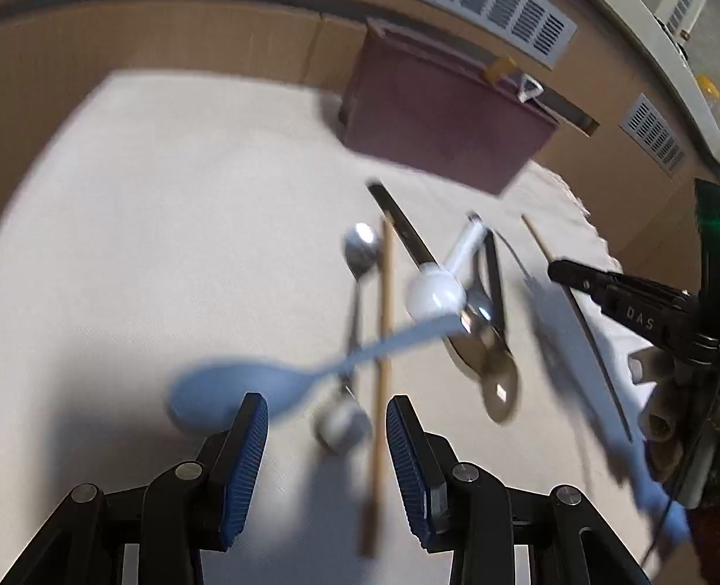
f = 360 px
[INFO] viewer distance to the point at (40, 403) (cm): 10.2
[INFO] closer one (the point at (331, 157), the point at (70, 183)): point at (70, 183)
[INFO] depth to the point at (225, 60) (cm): 29.7
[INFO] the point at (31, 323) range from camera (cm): 11.8
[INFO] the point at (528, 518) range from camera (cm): 6.4
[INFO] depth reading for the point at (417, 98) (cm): 24.9
